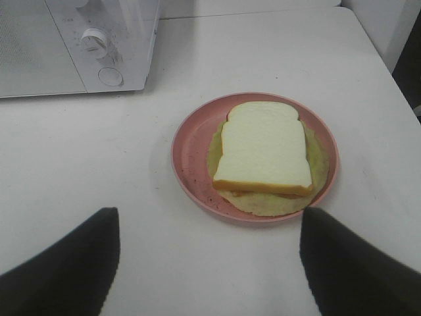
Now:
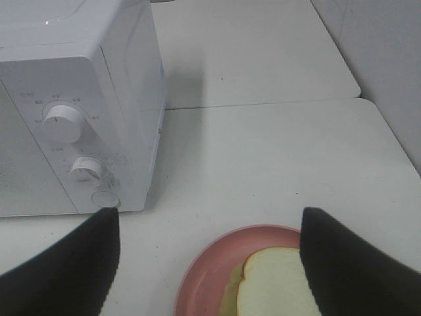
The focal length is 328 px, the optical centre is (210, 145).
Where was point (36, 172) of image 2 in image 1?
[50, 46]
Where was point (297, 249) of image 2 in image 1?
[271, 102]
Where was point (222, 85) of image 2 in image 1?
out of view
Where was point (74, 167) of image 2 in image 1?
[83, 36]
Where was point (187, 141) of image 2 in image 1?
[180, 42]
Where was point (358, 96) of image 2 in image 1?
[339, 5]
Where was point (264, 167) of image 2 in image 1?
[250, 60]
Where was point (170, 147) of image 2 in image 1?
[166, 48]
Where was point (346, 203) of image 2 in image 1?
[318, 83]
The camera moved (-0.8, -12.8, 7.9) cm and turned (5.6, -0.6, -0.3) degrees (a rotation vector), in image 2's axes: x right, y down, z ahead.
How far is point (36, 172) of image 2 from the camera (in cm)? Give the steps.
Same point in image 1: (50, 46)
Lens distortion: small
Corrected for the turn = (50, 46) rotated by (-5.6, 0.6, 0.3) degrees = (58, 80)
Shift in y = 80 - 172 = -92 px
Pixels from centre = 80 - 145 = -65 px
Depth = (focal length · move down - pixels from centre · move ahead) / shift = (328 · (-12.8) - (-65) · 7.9) / (-92) = (-4198.4 - (-513.5)) / (-92) = -3684.9 / (-92) = 40.1 cm
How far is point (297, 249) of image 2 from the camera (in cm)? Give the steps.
Same point in image 1: (271, 102)
Lens distortion: small
Corrected for the turn = (271, 102) rotated by (-5.6, 0.6, 0.3) degrees = (274, 135)
Shift in y = 135 - 249 = -114 px
Pixels from centre = 135 - 145 = -10 px
Depth = (focal length · move down - pixels from centre · move ahead) / shift = (328 · (-12.8) - (-10) · 7.9) / (-114) = (-4198.4 - (-79)) / (-114) = -4119.4 / (-114) = 36.1 cm
